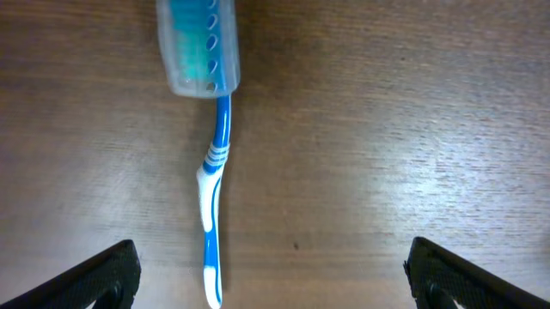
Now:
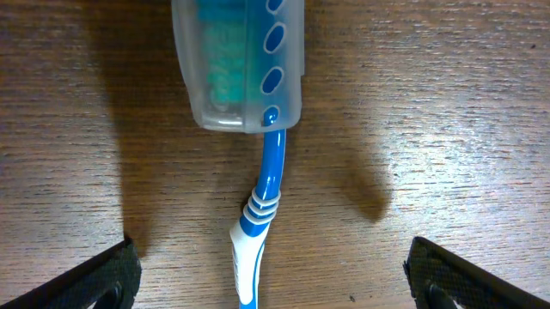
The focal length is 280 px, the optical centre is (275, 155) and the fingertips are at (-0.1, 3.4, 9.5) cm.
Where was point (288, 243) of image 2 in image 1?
[243, 191]
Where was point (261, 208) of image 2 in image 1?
[216, 153]
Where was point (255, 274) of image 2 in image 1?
[214, 204]
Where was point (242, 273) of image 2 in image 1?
[204, 204]
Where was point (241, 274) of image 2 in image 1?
[203, 205]
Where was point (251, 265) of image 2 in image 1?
[210, 196]
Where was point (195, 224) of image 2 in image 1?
[173, 168]
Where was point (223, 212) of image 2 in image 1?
[193, 160]
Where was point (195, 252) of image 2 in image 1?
[173, 191]
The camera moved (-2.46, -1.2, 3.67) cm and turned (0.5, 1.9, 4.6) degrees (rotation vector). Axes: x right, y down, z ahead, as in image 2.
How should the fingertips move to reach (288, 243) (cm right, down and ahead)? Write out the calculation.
Same point in image 1: (243, 191)
Lens distortion: small
With the camera's turn undone = (243, 191) rotated by (-0.5, -1.9, -4.6) degrees = (237, 196)
Parallax in x = 237 - 288 = -51 px
Pixels from centre = 237 - 275 = -38 px
Depth = (focal length × move right - pixels from centre × move ahead) / parallax = (280 × (-2.46) - (-38) × 3.67) / (-51) = (-688.8 - (-139.46)) / (-51) = -549.34 / (-51) = 10.8 cm
Right of the camera = (x - centre x) × depth / focal length = (288 - 275) × 10.8 / 280 = 0.5 cm
Down from the camera = (y - centre y) × depth / focal length = (243 - 155) × 10.8 / 280 = 3.4 cm
From the fingertips = (right, down, depth) - fingertips = (0.5, 3.4, 10.8) - (-0.1, 3.4, 9.5) = (0.6, 0.0, 1.3) cm
Between the fingers? maybe
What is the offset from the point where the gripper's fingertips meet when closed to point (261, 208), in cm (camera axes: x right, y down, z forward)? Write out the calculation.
Same point in image 1: (216, 153)
Lens distortion: small
With the camera's turn undone = (216, 153) rotated by (-0.5, -1.9, -4.6) degrees = (206, 161)
Parallax in x = 206 - 261 = -55 px
Pixels from centre = 206 - 275 = -69 px
Depth = (focal length × move right - pixels from centre × move ahead) / parallax = (280 × (-2.46) - (-69) × 3.67) / (-55) = (-688.8 - (-253.23)) / (-55) = -435.57 / (-55) = 7.9 cm
Right of the camera = (x - centre x) × depth / focal length = (261 - 275) × 7.9 / 280 = -0.4 cm
Down from the camera = (y - centre y) × depth / focal length = (208 - 155) × 7.9 / 280 = 1.5 cm
From the fingertips = (right, down, depth) - fingertips = (-0.4, 1.5, 7.9) - (-0.1, 3.4, 9.5) = (-0.3, -1.9, -1.6) cm
Between the fingers? no
